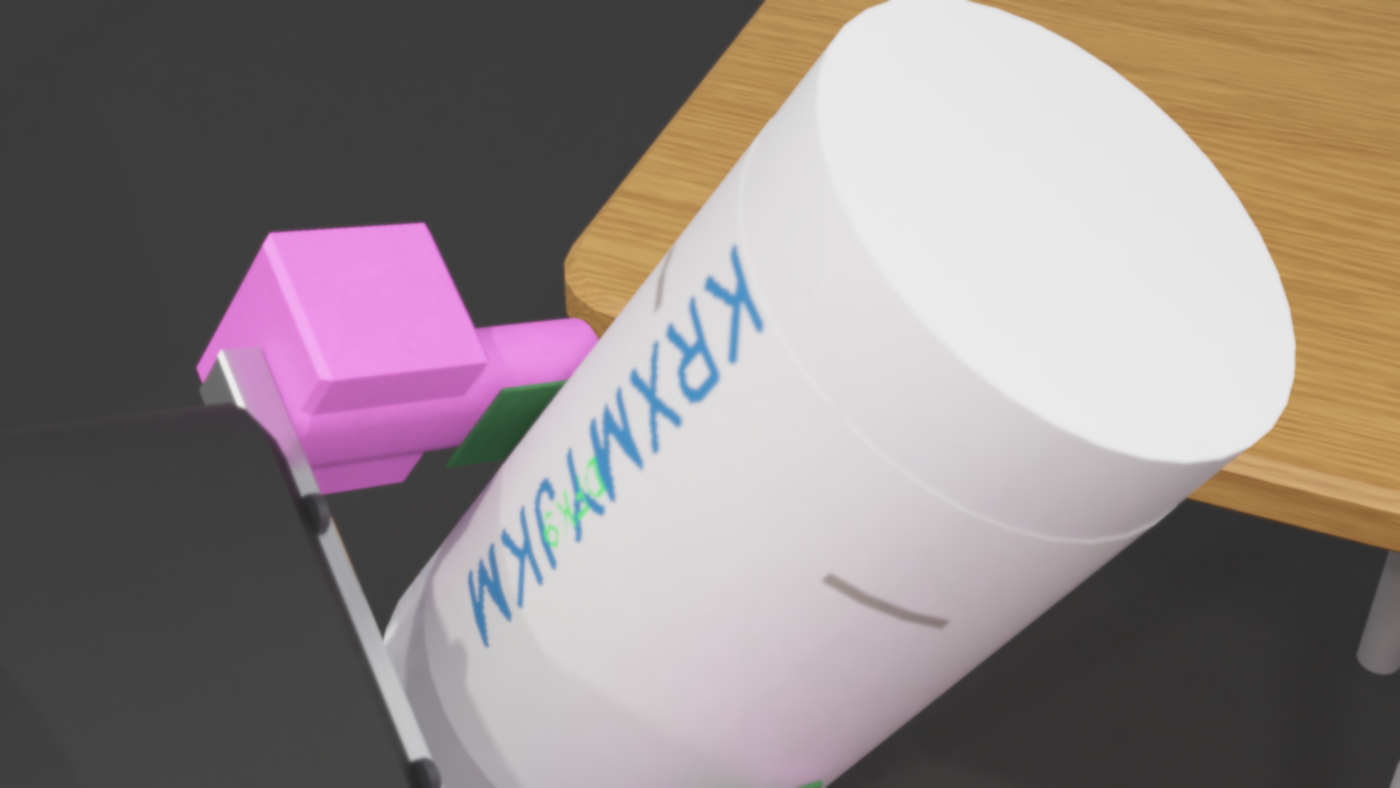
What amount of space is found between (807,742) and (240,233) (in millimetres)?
1522

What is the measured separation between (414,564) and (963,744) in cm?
39.9

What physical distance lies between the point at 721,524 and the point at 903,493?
2.3 centimetres

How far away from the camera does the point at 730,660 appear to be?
0.216 m

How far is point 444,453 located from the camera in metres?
1.464

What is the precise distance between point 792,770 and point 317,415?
0.071m

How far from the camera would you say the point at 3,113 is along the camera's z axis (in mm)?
1832

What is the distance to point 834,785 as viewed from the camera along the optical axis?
122.3 cm

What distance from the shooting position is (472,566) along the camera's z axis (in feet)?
0.807

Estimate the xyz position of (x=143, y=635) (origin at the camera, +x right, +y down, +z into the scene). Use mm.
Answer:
(-57, 25, 204)

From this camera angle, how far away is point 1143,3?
105.2 cm

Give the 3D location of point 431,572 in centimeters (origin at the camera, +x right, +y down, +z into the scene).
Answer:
(-3.6, 2.4, 26.2)

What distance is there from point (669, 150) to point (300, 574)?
2.393 feet

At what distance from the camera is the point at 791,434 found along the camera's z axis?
0.196m

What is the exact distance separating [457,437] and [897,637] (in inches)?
2.96

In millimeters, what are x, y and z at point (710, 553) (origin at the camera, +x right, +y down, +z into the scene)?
(1, 17, 209)

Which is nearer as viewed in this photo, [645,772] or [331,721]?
[331,721]

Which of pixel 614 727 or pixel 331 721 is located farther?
pixel 614 727

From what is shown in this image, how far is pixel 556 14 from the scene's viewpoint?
1992mm

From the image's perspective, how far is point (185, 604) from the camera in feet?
0.682

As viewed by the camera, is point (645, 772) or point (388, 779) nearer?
point (388, 779)
